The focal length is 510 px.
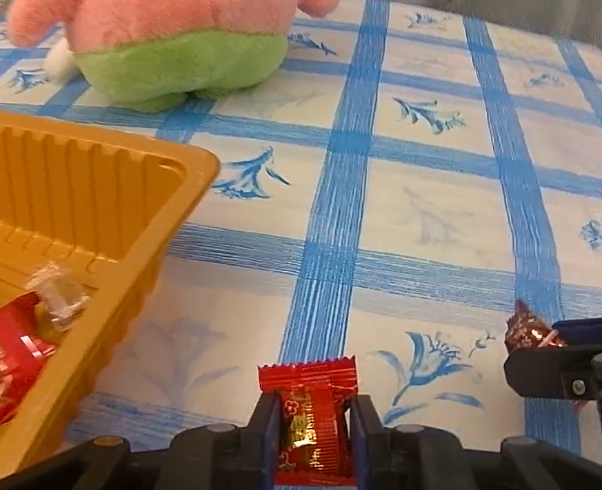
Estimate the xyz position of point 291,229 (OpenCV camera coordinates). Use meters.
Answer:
(-0.005, -0.009, 0.282)

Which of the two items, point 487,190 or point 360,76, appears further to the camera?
point 360,76

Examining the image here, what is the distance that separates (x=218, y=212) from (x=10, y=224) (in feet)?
0.427

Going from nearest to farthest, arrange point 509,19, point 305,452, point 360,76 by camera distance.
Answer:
point 305,452 → point 360,76 → point 509,19

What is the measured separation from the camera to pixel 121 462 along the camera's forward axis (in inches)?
3.29

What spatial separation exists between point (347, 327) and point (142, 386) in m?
0.099

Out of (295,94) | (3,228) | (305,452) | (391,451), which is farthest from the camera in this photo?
(295,94)

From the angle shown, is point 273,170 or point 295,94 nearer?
point 273,170

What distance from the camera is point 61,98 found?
380 mm

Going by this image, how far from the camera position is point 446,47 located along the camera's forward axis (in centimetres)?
48.2

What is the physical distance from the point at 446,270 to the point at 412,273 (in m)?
0.019

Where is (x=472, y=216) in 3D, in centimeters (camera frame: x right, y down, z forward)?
(10.3, -1.8, 29.7)

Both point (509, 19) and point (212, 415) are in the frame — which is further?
point (509, 19)

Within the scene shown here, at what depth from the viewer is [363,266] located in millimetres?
266

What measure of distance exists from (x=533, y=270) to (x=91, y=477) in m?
0.257

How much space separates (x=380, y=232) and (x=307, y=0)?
0.213m

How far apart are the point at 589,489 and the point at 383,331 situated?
17.0cm

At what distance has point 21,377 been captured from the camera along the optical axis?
18.2cm

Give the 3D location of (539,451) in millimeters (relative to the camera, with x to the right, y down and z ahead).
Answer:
(44, 38, 82)

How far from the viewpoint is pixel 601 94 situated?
445mm

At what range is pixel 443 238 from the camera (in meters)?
0.282

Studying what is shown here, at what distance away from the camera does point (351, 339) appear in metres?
0.235

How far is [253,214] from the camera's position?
287 millimetres
